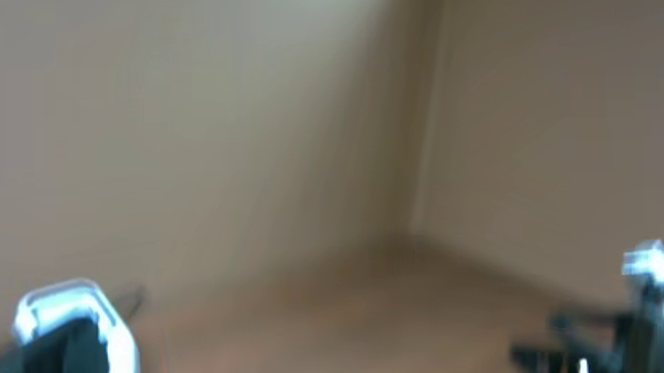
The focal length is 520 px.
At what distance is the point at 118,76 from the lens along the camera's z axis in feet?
2.197

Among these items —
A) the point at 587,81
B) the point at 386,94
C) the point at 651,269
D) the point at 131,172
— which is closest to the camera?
the point at 651,269

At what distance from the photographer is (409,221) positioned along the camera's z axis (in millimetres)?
1196

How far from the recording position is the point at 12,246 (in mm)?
645

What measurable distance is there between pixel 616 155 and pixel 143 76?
738mm

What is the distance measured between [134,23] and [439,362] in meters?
0.603

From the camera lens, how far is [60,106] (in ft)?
2.080

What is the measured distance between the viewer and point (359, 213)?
1.069 metres

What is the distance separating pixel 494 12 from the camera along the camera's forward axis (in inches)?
38.33

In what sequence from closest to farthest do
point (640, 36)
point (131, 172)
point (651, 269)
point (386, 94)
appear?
1. point (651, 269)
2. point (131, 172)
3. point (640, 36)
4. point (386, 94)

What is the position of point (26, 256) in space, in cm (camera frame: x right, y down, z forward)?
(-36.8, 8.3, 65.9)

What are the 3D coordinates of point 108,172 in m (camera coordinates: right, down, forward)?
(-0.289, -0.019, 0.698)

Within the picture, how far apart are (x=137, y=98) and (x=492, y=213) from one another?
0.696 metres

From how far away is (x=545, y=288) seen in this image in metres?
0.966

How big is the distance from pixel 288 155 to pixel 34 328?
0.445 metres

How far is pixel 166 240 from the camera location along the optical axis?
78.4 cm

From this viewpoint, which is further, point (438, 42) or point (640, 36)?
point (438, 42)

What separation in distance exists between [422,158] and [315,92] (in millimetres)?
357

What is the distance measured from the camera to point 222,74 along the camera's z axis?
76.7 centimetres

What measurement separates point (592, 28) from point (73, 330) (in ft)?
3.056

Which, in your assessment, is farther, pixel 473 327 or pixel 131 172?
pixel 473 327

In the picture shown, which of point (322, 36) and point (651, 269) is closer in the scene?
point (651, 269)

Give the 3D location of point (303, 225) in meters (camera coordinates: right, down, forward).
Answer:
(-0.051, 0.071, 0.970)
